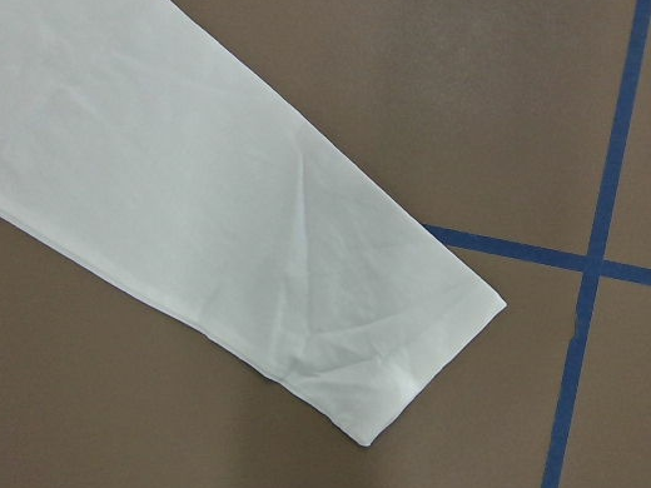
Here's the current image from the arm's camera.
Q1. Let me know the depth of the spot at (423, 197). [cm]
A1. The camera is 36.0 cm from the spot at (423, 197).

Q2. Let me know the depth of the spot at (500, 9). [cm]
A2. The camera is 36.1 cm from the spot at (500, 9).

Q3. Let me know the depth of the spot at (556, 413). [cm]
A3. The camera is 34.0 cm from the spot at (556, 413).

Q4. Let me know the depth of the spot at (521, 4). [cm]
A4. The camera is 36.0 cm from the spot at (521, 4).

